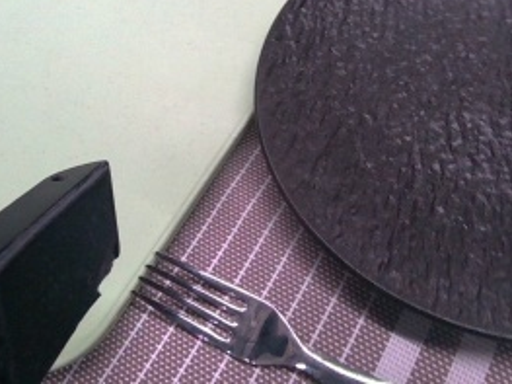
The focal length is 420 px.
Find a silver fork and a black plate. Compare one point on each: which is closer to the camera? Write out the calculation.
Silver fork: pixel (246, 330), depth: about 16.4 cm
Black plate: pixel (477, 55), depth: about 20.3 cm
Comparison: 16.4 < 20.3
Answer: silver fork
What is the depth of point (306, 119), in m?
0.188
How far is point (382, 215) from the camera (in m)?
0.167
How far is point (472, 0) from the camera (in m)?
0.216
